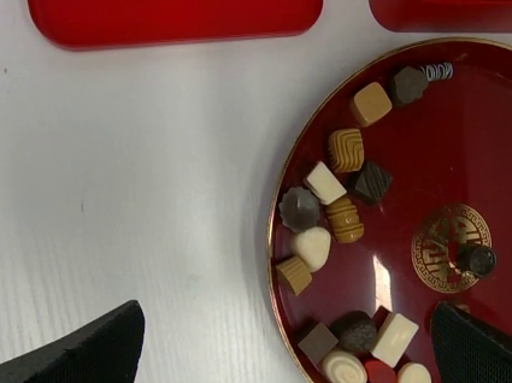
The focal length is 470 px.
**Of two statements, 'the red lid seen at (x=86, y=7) is left of the centre' and 'the red lid is right of the centre', which is false, the second or the first?**
The second.

**In image pixels, stepping by dx = x of the gold emblem minus x of the red lid moves you which way, left or right?**
Right.

**To hide the red box seen at (x=405, y=5), which half of the photo should you cover, the left or right?**
Right.

